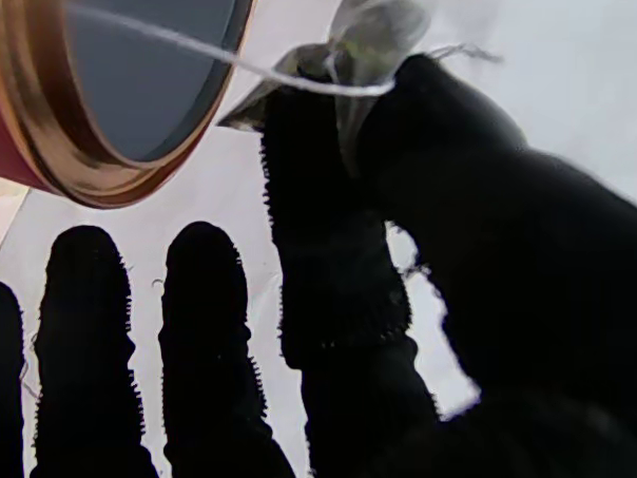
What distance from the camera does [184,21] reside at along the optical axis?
0.370ft

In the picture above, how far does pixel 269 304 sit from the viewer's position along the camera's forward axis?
303 millimetres

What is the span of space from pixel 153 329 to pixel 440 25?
0.258 m

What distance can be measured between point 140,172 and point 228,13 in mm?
48

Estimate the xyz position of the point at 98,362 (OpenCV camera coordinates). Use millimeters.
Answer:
(-44, 25, 110)

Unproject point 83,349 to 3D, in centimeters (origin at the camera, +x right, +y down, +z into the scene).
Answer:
(-4.7, 2.2, 11.0)

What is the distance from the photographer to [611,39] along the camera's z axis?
364 mm

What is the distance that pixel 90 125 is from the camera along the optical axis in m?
0.081

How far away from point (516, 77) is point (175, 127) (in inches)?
11.32

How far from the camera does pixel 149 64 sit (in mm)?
103

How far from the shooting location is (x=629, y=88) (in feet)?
1.140

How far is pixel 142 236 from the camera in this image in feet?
1.067

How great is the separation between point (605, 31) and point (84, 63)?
36.3 cm

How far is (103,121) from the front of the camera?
88 mm

